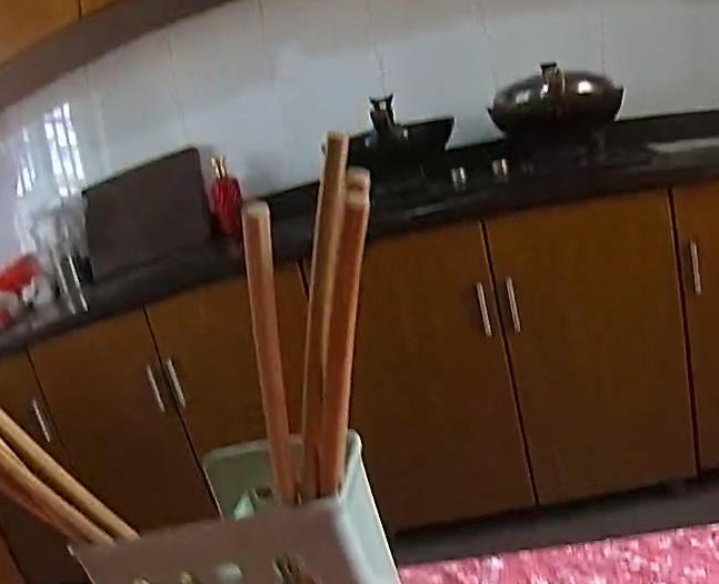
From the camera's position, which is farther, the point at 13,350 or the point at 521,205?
the point at 13,350

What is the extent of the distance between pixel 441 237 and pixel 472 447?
47.0cm

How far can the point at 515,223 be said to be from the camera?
1337mm

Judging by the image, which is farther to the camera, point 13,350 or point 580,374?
point 13,350

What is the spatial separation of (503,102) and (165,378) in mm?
981

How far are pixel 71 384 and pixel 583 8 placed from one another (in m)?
1.625

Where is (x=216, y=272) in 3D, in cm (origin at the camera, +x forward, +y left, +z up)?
(146.5, 30.9, 5.1)

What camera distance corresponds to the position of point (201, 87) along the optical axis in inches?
77.65

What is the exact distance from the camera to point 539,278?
4.437 feet

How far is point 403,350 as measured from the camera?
1436mm

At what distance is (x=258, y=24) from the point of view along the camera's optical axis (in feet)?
6.251

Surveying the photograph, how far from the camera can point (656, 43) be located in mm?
1715

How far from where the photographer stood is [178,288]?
1.486 m

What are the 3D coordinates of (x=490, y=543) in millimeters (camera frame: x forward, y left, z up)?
(1464, -289, -569)

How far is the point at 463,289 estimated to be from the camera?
1.386 meters

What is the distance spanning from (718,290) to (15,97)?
2.135 metres

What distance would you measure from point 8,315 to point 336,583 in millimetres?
2096

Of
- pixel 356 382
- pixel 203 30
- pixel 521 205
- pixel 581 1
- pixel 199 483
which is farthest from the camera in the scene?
pixel 203 30

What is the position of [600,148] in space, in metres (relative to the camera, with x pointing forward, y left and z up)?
(1.561, -0.552, 0.363)

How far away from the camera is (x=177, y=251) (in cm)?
197.3

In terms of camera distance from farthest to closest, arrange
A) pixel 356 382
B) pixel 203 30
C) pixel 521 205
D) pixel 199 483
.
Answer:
pixel 203 30, pixel 199 483, pixel 356 382, pixel 521 205

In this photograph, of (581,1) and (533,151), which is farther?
(581,1)

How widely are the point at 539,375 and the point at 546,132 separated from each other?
1.839ft
